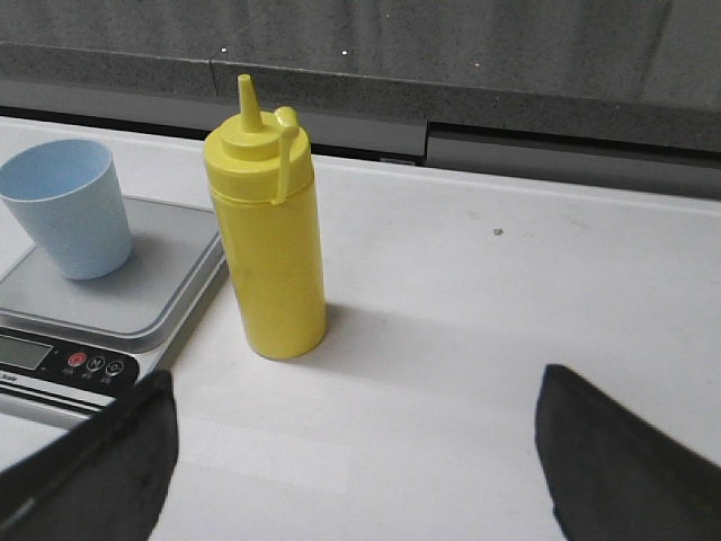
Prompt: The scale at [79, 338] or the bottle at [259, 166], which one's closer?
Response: bottle

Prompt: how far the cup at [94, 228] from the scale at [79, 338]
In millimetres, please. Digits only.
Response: 81

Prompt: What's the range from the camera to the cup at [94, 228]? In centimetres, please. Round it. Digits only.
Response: 38

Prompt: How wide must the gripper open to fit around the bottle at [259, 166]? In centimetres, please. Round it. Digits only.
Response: 6

